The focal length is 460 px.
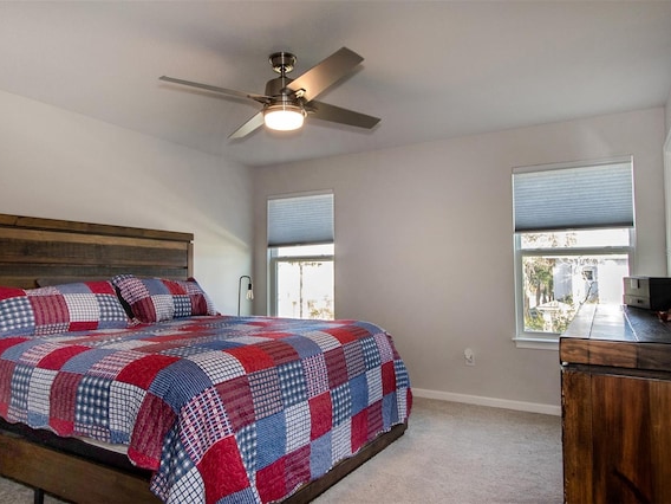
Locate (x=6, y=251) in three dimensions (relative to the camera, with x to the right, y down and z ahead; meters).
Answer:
(-2.07, 0.00, 2.86)

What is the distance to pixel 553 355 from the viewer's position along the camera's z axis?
3652 mm

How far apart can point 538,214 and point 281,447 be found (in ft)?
9.41

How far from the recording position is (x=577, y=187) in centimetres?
365

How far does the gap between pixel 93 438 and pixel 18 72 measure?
7.37 feet

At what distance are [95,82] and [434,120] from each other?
7.94ft

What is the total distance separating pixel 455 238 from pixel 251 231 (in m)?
2.27

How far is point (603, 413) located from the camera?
3.26 feet

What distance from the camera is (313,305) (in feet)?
15.9

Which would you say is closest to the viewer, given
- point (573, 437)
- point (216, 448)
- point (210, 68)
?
point (573, 437)

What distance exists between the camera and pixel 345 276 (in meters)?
4.63

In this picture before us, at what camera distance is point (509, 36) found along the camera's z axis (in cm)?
236

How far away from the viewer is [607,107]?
11.0 ft

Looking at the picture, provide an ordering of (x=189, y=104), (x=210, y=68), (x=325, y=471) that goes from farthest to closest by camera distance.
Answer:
1. (x=189, y=104)
2. (x=210, y=68)
3. (x=325, y=471)

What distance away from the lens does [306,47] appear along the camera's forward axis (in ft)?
7.95

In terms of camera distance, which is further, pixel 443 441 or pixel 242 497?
pixel 443 441

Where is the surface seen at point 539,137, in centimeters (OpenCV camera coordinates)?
(166, -93, 377)

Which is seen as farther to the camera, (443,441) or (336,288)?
(336,288)

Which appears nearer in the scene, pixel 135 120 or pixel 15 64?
pixel 15 64

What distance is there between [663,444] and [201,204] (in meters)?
4.14

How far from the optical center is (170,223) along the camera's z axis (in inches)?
163

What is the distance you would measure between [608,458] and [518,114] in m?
3.03

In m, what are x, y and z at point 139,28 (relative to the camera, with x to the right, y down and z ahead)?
(-0.97, -1.10, 2.26)
